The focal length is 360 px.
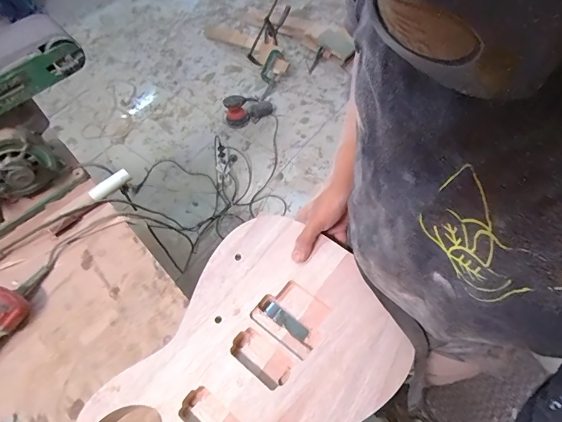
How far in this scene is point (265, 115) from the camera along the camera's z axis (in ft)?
6.131

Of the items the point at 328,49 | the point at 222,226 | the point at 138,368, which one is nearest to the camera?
the point at 138,368

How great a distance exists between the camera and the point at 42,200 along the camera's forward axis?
789 mm

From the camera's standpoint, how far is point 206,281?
511 millimetres

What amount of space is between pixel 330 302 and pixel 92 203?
0.567 metres

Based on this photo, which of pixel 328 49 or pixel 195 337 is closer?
pixel 195 337

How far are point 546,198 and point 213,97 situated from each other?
6.625ft

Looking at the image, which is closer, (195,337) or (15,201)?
(195,337)

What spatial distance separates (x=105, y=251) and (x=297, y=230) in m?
0.437

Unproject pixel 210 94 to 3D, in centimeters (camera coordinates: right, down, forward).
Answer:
(-38.9, -64.8, 203.3)

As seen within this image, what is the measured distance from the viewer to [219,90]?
2.041 m

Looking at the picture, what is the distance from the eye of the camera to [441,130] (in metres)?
0.216

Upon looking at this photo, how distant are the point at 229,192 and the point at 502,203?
1529mm

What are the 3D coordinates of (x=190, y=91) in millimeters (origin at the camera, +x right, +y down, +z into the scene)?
(-500, -666, 2043)

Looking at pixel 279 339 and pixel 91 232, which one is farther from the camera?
pixel 91 232

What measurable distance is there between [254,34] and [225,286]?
2099 mm

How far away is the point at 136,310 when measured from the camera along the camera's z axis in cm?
68.5

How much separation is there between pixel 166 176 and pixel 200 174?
160 millimetres

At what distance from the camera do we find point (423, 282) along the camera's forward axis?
33.1cm

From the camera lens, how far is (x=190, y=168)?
1760mm

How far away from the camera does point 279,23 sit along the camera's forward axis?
200.6cm

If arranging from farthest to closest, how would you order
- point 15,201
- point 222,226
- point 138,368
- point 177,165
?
point 177,165, point 222,226, point 15,201, point 138,368

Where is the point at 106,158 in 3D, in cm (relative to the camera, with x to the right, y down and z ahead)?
(-83.7, -25.5, 178.1)
